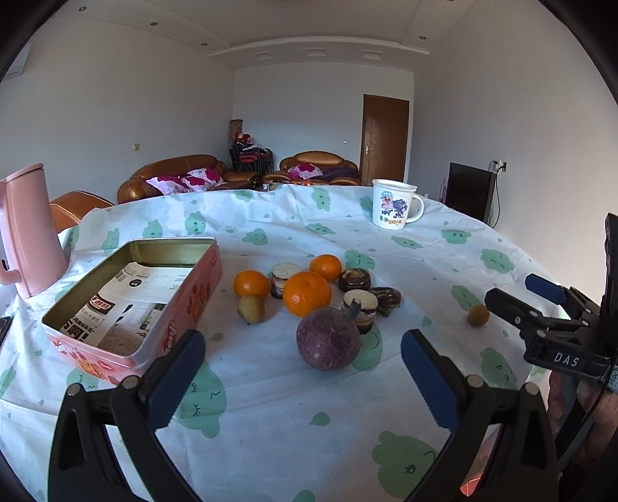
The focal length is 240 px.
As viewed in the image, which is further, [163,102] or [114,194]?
[163,102]

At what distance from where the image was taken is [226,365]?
0.17 meters

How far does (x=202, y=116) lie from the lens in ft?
10.30

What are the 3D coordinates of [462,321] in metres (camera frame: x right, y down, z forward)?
(0.182, 0.065, 0.218)

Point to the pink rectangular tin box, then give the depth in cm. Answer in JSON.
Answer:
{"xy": [131, 305], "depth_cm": 22.0}

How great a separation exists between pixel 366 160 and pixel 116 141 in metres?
4.02

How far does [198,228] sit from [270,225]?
14.3 cm

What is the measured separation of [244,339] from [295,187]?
0.41 m

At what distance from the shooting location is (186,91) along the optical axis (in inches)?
101.80

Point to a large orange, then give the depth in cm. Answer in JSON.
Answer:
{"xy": [307, 294], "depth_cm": 21.5}

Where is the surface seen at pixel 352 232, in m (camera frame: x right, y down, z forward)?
(0.097, -0.061, 0.448)

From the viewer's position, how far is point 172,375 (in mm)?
70

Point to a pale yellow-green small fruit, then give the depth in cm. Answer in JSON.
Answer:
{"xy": [251, 309], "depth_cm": 20.9}

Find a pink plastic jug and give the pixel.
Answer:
(29, 232)

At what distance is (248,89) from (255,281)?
5.07m

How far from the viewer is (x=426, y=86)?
2.56 metres

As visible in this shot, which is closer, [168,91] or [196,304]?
[196,304]

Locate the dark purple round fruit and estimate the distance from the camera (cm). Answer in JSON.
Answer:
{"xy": [328, 340], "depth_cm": 15.3}

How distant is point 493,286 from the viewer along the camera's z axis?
0.28 meters

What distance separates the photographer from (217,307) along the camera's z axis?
9.31 inches

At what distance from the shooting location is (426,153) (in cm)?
299.5

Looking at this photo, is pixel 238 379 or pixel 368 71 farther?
pixel 368 71
